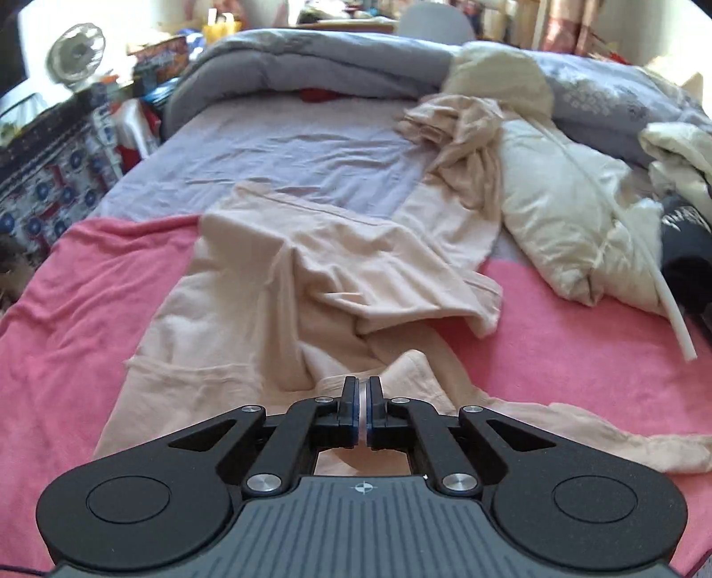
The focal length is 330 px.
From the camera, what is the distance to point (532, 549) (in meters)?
0.04

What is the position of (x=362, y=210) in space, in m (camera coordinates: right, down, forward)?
(-0.002, -0.129, 0.420)

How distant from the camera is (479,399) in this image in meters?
0.26

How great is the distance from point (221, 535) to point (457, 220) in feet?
1.37

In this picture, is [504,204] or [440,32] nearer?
[504,204]

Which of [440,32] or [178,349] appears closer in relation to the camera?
[178,349]

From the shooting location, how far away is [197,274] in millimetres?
311

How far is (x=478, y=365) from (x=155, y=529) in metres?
0.28

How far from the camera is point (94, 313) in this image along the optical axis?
295 millimetres

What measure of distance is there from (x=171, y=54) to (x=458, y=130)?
5.373 feet

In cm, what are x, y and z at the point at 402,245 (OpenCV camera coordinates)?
(3.8, -6.4, 32.4)

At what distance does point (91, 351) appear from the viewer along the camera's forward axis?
26.4 cm

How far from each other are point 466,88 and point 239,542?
2.538 feet

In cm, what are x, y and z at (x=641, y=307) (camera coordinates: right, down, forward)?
(37.4, -0.3, 33.1)

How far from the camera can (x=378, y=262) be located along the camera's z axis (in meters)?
0.31

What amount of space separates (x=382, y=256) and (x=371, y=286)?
4.5 cm

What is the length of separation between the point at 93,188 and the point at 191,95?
72.5cm

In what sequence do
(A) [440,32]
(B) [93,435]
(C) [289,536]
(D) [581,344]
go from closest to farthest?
(C) [289,536] → (B) [93,435] → (D) [581,344] → (A) [440,32]

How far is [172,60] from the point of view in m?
1.11

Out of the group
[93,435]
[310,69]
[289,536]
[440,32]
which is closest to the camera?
[289,536]

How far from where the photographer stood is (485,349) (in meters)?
0.29

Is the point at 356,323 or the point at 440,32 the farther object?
the point at 440,32

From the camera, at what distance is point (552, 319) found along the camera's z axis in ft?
1.06
